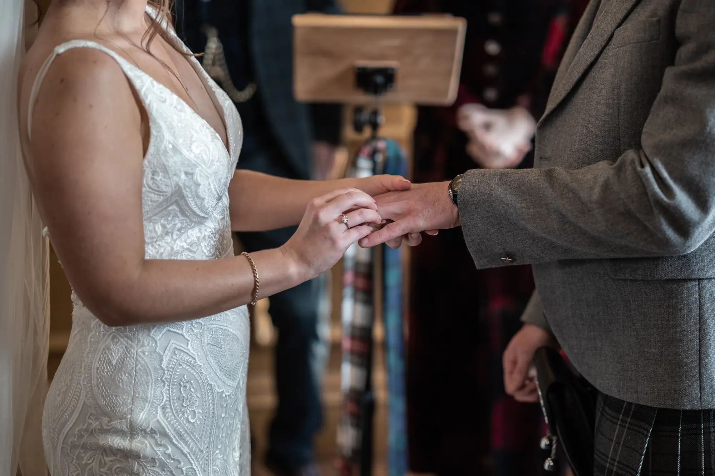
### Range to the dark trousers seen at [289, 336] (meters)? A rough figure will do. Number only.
2.9

